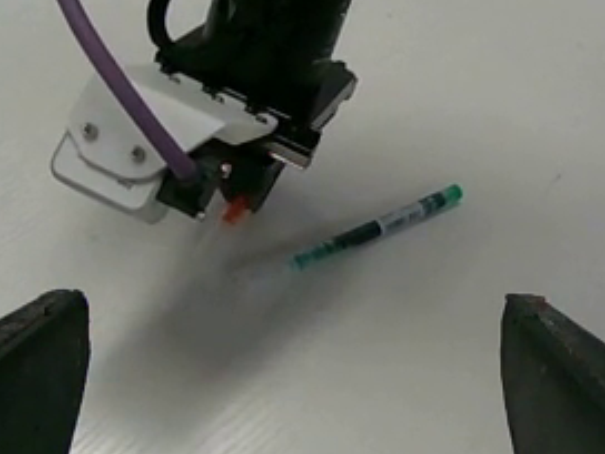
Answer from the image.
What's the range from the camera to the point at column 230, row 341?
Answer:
approx. 17.2 in
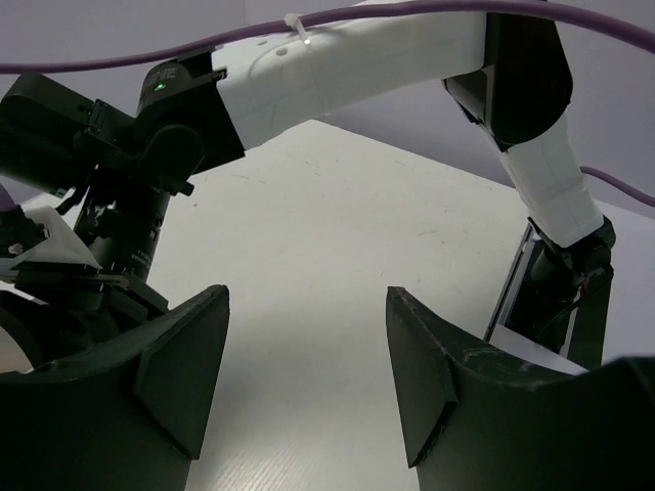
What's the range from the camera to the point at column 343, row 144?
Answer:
approx. 33.1 in
